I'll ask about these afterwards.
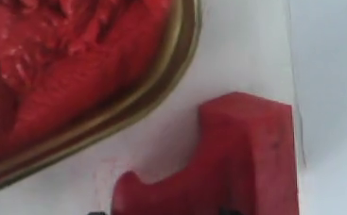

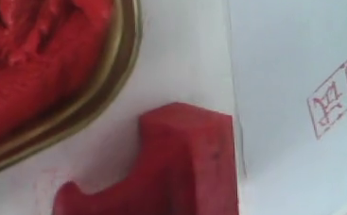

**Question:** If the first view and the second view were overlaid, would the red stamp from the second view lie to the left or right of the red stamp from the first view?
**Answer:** Left

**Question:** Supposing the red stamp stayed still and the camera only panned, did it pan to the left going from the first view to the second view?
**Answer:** No

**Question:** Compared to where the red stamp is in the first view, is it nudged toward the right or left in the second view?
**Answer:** Left

